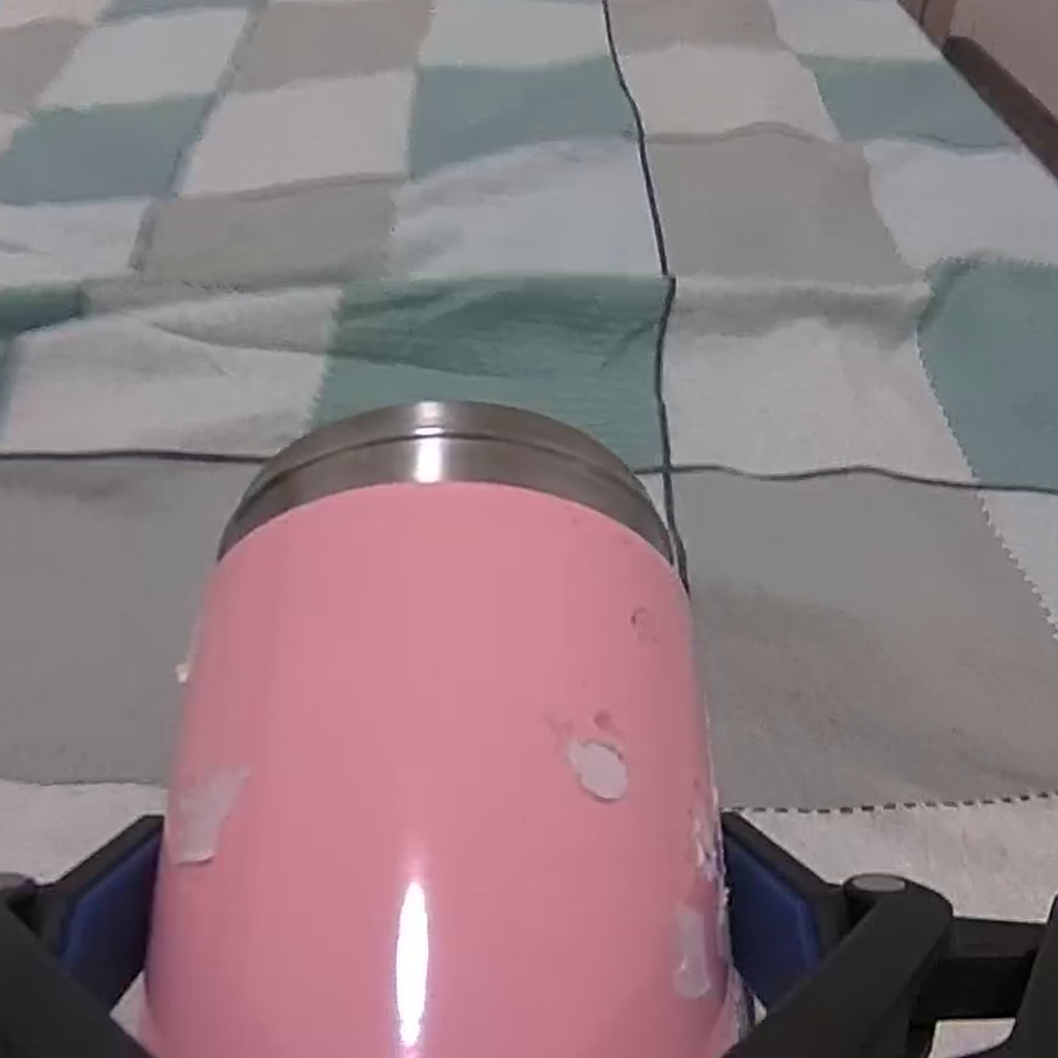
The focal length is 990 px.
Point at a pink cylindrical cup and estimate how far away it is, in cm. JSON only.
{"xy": [440, 870], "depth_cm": 9.0}
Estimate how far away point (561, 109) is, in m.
0.387
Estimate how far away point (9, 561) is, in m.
0.246
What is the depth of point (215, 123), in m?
0.400
